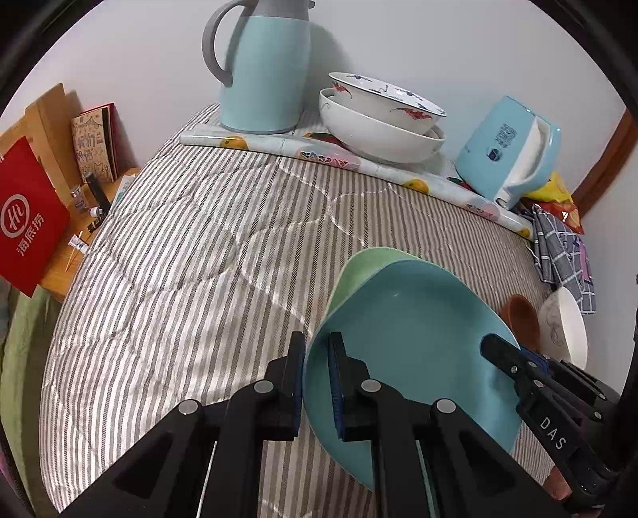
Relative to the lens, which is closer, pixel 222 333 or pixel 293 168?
pixel 222 333

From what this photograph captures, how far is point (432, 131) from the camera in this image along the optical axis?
30.2 centimetres

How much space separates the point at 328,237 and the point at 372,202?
0.271 feet

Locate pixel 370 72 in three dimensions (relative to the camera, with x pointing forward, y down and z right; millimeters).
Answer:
(310, -359, 97)

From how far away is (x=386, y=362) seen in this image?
13.5 centimetres

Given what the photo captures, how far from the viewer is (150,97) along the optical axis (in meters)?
0.331

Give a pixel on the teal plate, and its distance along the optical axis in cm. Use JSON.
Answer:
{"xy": [411, 343], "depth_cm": 14.3}

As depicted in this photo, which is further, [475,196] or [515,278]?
[475,196]

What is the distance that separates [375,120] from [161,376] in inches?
12.53

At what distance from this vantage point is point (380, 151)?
0.270 meters

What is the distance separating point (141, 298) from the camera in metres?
0.169

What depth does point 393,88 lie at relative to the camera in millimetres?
317

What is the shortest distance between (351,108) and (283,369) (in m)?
0.307

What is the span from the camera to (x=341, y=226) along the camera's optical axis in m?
0.245

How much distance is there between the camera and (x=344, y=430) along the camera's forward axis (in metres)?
0.066

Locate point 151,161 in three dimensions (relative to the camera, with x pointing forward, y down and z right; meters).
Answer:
(0.248, -0.155, -0.219)

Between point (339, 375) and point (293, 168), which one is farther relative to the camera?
point (293, 168)

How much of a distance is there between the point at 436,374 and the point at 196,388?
0.165m
